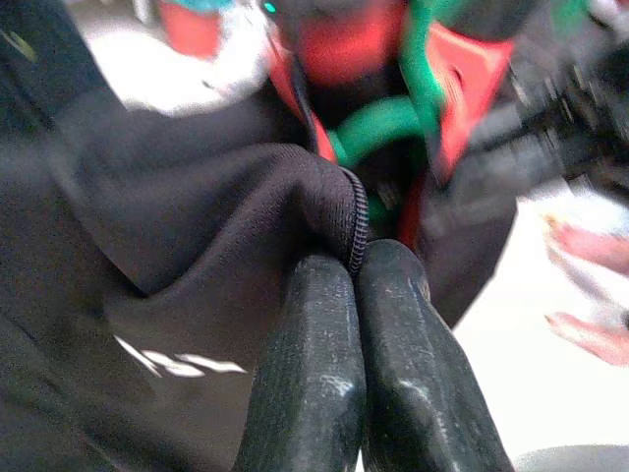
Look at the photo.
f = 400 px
Say the depth of the point at (130, 147).
1) 5.3 cm
2) 24.3 cm
3) 2.5 cm
4) 11.3 cm
=> 4
how far between the point at (164, 224) and the point at (130, 147)
1) 13.3 cm
2) 7.8 cm
3) 4.6 cm
4) 2.7 cm
=> 4
Is the point at (111, 211) nearer to the camera than the point at (272, 171), or the other way round?
1) the point at (272, 171)
2) the point at (111, 211)
=> 1
Tell me the distance from the viewpoint to the point at (263, 171).
1) 17.6 cm
2) 9.0 cm
3) 4.6 cm
=> 2
Estimate how far from the lens the point at (243, 134) is.
1) 11.5 cm
2) 6.3 cm
=> 1
